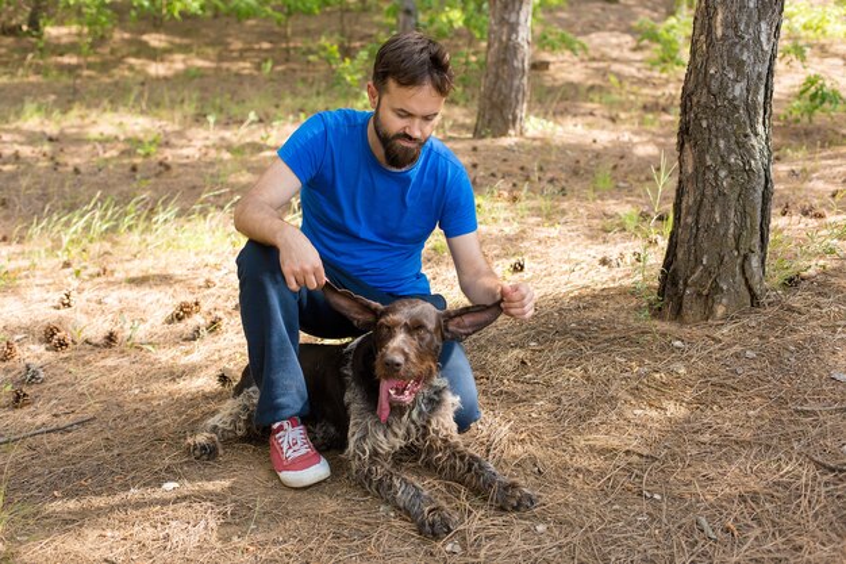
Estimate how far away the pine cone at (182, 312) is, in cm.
582.8
